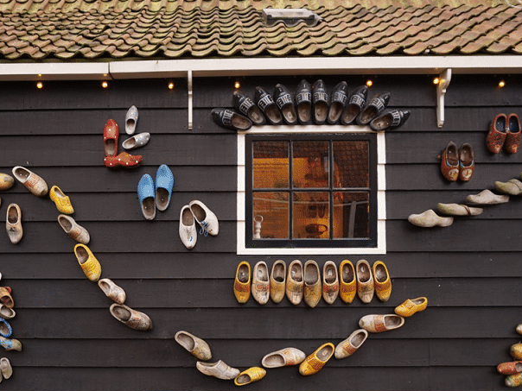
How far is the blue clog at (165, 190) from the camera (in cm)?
345.5
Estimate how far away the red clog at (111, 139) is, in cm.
350.0
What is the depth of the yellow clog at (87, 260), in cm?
344.9
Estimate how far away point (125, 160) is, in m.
3.46
